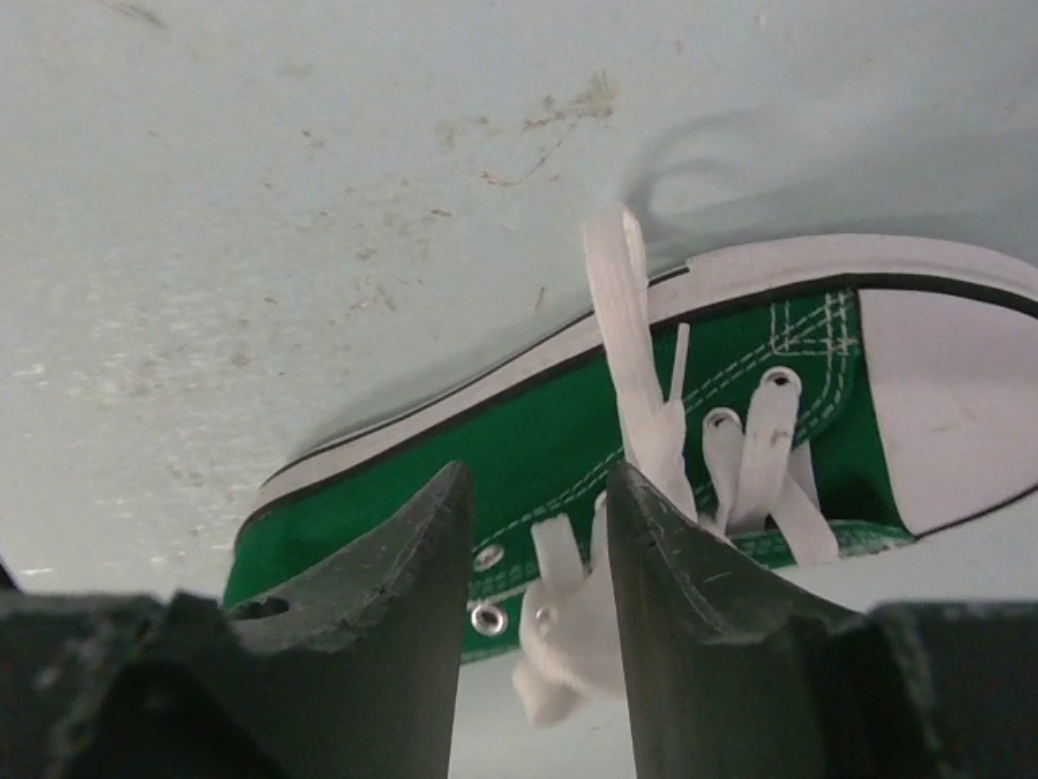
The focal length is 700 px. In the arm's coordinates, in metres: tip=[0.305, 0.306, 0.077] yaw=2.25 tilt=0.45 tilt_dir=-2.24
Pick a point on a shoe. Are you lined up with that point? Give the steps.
Shoe: at (879, 364)
Where the gripper would land: (554, 391)
Error right in the image ≈ 0.078 m
Error up in the image ≈ 0.014 m
Image right, in the arm's axes = (cos(yaw), sin(yaw)) = (cos(2.25), sin(2.25)) = (-0.628, 0.778)
Image up, in the arm's axes = (-sin(yaw), cos(yaw)) = (-0.778, -0.628)
Move = error right * image right + error up * image up = 0.078 * (-0.628, 0.778) + 0.014 * (-0.778, -0.628) = (-0.060, 0.052) m
New position = tip + move = (0.305, 0.306) + (-0.060, 0.052) = (0.245, 0.358) m
Distance to move = sqrt((-0.060)^2 + 0.052^2) = 0.079 m
Lined up (within 0.02 m)? 0.079 >= 0.02, so no
